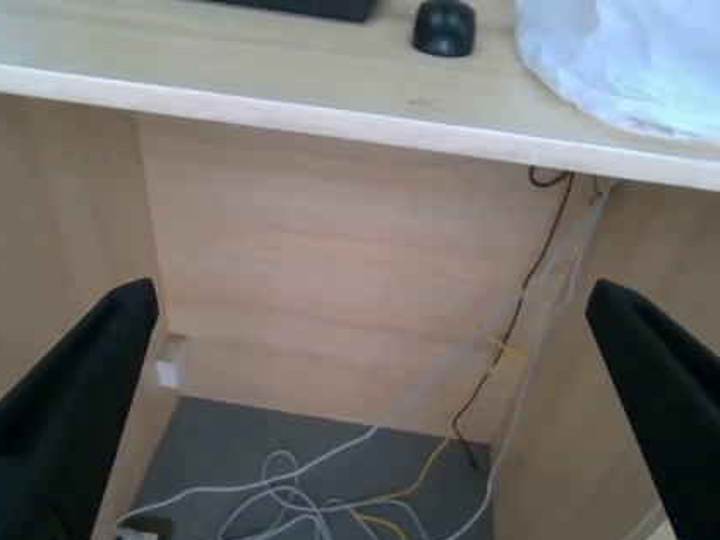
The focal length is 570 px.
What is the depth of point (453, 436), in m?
1.275
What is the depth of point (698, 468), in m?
0.094
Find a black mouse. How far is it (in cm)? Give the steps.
Pixel: (444, 31)
Edge pixels: (415, 29), (475, 29)
Size in the image = 475 - 415 = 60 px
True size: about 4.8 cm
Depth = focal length * true size / size in the image = 570 * 4.8 / 60 = 45.6 cm
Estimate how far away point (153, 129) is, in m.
0.872
